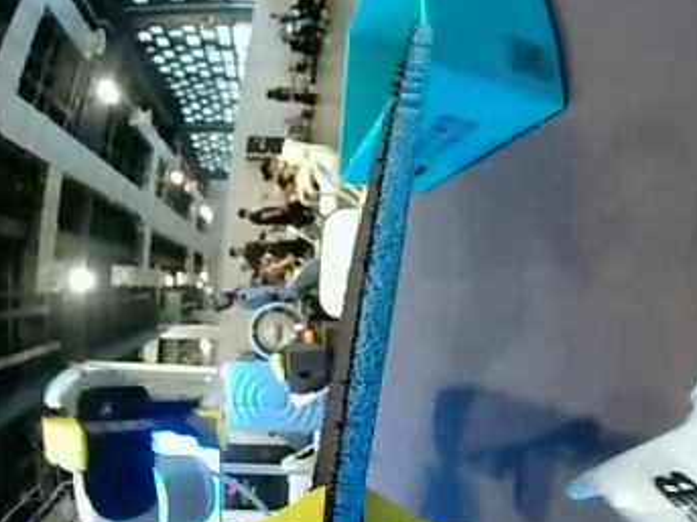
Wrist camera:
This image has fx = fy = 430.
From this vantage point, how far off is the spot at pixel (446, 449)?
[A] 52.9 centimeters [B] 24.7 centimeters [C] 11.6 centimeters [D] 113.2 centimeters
[A] 52.9 centimeters
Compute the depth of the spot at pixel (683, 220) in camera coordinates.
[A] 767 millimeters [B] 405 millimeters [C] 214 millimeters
[C] 214 millimeters
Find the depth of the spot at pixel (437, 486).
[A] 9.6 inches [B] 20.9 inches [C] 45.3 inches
[B] 20.9 inches
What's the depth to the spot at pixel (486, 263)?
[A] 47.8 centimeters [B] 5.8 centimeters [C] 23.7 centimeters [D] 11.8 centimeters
[A] 47.8 centimeters
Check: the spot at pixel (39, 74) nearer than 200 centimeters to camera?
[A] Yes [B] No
[B] No
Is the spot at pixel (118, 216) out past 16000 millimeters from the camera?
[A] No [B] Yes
[A] No
